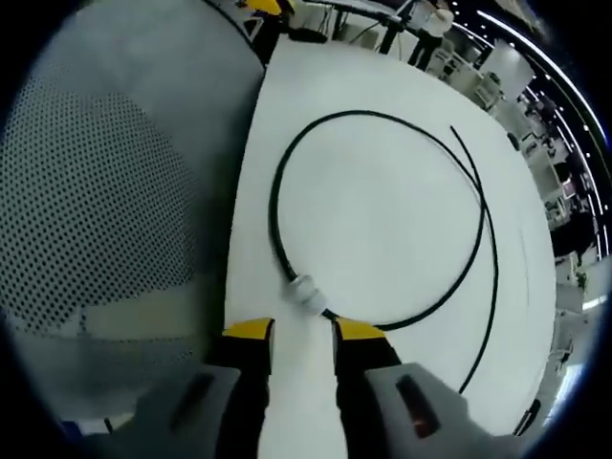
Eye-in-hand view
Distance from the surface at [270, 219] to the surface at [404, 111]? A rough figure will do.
12 inches
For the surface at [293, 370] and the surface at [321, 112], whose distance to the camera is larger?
the surface at [321, 112]
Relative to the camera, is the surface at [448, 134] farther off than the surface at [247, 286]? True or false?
true
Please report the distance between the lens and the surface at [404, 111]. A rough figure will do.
11 inches
